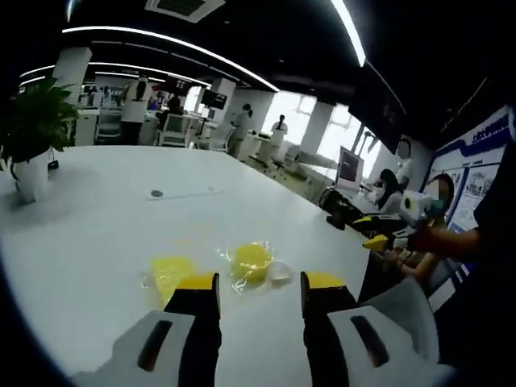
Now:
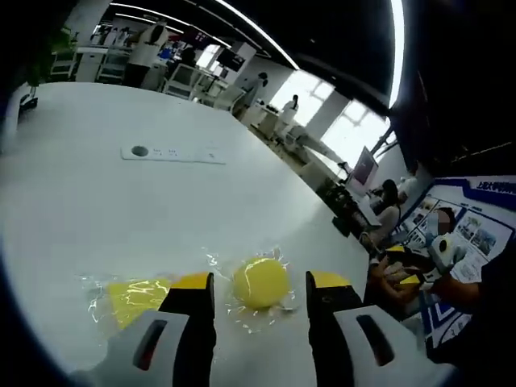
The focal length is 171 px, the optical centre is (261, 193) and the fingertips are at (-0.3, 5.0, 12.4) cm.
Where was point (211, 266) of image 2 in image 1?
[223, 259]
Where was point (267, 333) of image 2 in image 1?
[264, 301]
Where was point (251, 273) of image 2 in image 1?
[247, 255]
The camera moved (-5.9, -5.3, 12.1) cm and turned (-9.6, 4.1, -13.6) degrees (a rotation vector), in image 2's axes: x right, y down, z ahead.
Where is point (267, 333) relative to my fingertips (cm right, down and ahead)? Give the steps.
In image 1: (264, 301)
Lens distortion: too large to triangulate
Estimated depth ≈ 17.8 cm
Right of the camera ≈ 0.9 cm
Down from the camera ≈ 19.4 cm
From the fingertips = (right, down, depth) - fingertips = (0.9, 19.4, 17.8) - (-0.3, 5.0, 12.4) = (1.2, 14.4, 5.4) cm
If I closed now, would that point be between the fingertips? no
